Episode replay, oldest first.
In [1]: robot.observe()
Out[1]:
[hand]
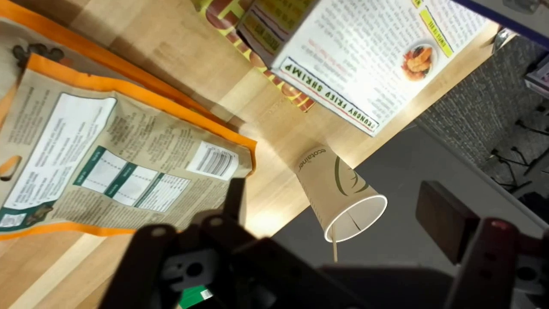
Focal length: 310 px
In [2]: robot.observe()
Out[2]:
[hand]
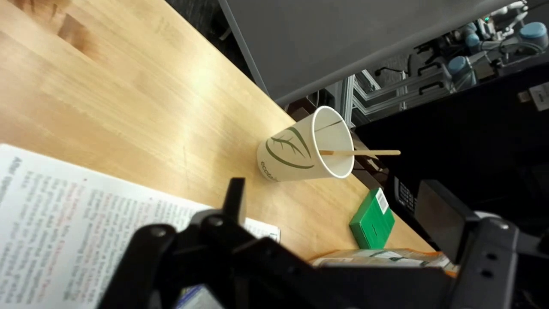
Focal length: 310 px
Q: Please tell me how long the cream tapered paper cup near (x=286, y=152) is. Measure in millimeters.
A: It comes to about 124 mm.
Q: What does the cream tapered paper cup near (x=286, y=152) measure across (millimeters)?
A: About 74 mm.
